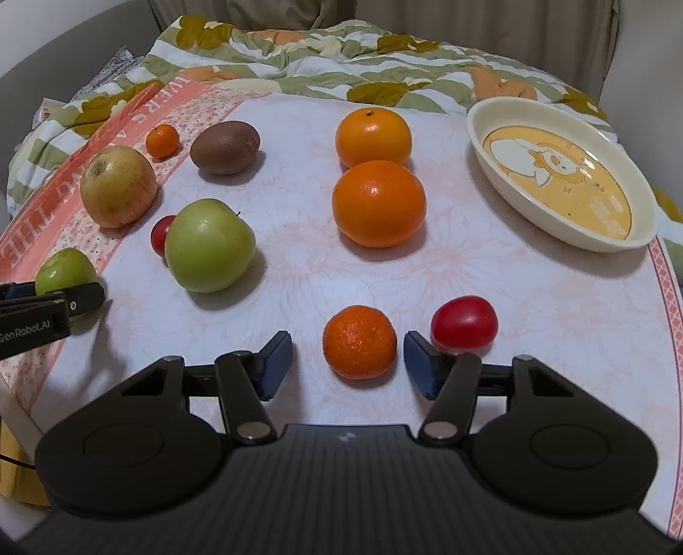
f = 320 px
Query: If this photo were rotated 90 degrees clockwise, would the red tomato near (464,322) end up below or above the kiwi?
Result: below
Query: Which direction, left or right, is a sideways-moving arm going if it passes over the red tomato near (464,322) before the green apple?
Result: left
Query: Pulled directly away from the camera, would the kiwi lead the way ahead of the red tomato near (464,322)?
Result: yes
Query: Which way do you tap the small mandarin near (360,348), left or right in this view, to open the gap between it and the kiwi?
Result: right
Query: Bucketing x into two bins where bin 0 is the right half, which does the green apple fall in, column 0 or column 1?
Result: column 1
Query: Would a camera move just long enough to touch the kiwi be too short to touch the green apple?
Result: no
